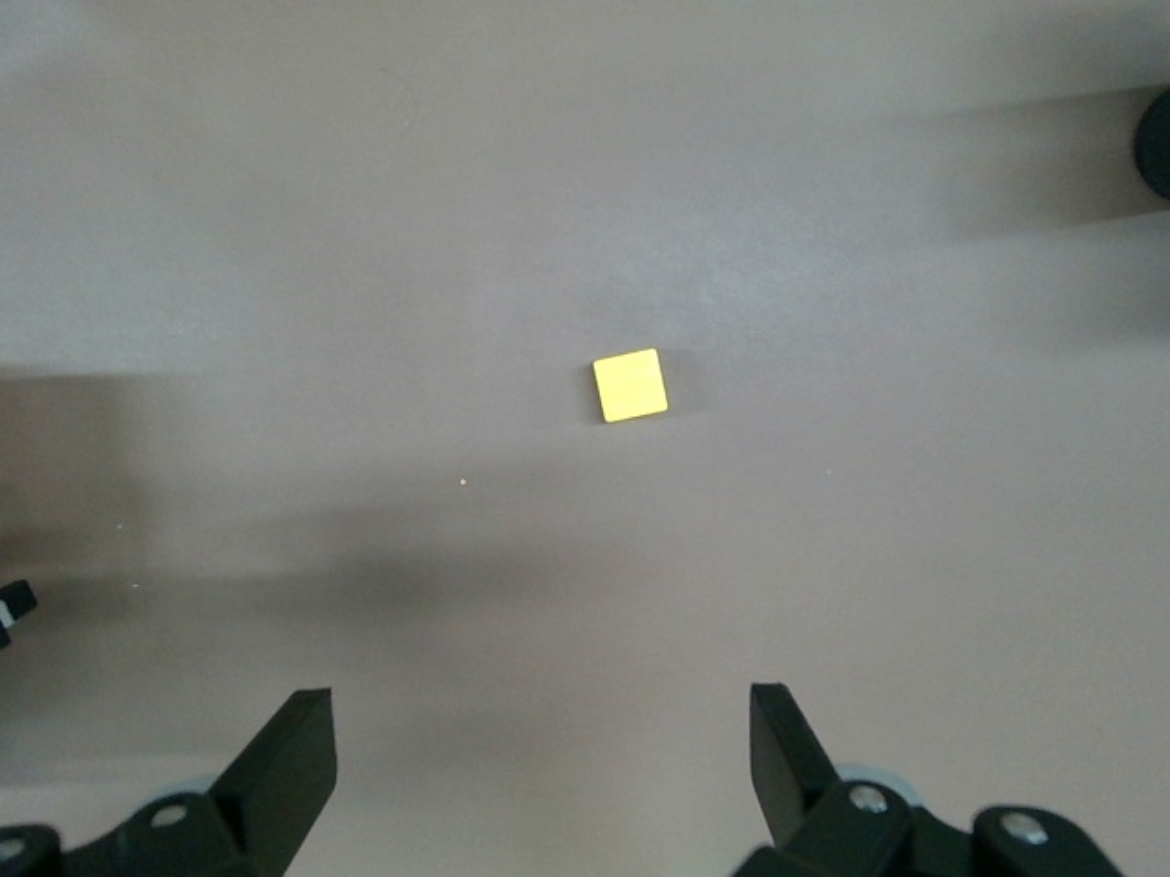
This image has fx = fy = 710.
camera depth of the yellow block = 55.7 cm
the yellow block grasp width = 5.0 cm
